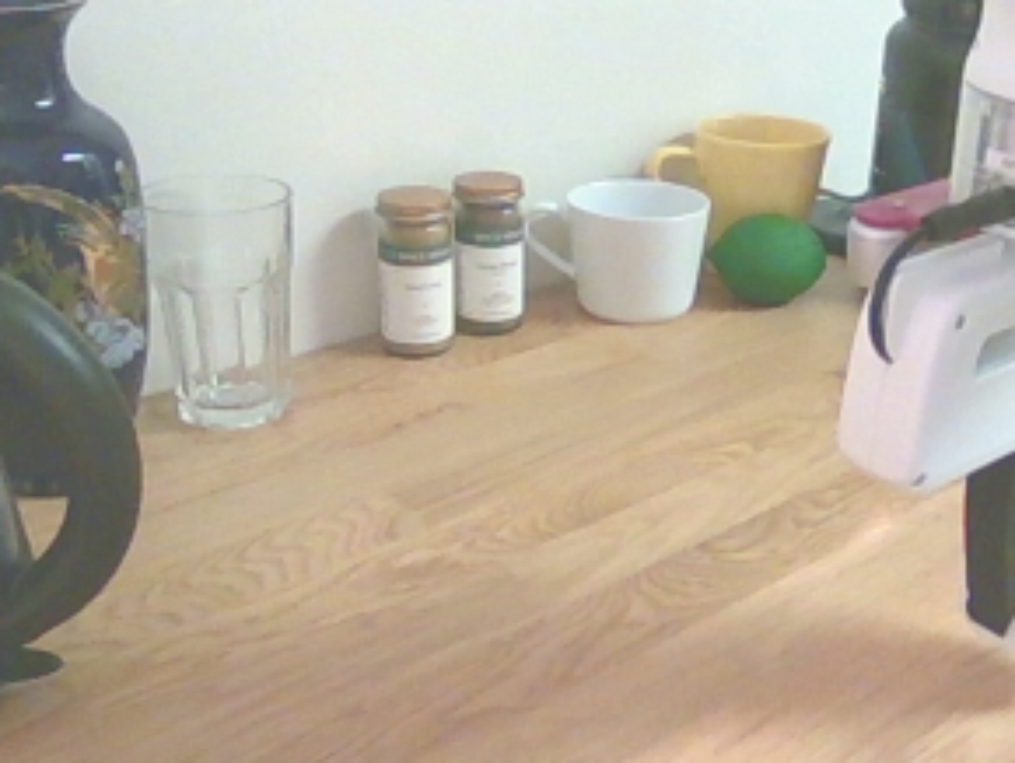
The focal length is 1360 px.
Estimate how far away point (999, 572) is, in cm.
55.3
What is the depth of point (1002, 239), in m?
0.469
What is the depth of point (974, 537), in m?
0.555
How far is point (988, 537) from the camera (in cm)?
54.8
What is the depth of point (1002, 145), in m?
0.458
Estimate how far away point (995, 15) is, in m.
0.455
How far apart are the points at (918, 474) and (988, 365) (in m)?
0.044
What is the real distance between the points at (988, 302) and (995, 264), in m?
0.013
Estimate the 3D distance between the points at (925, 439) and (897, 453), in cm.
1.0
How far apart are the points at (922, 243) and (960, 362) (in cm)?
4.3
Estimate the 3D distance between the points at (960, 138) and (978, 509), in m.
0.152
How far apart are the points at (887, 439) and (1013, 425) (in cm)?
6.0
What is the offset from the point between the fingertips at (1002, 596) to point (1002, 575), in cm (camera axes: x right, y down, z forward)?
-0.5, -1.1, -2.1
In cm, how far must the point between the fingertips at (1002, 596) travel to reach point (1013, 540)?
4.4
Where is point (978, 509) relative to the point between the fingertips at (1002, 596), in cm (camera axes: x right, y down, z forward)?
-1.7, -3.9, -2.7
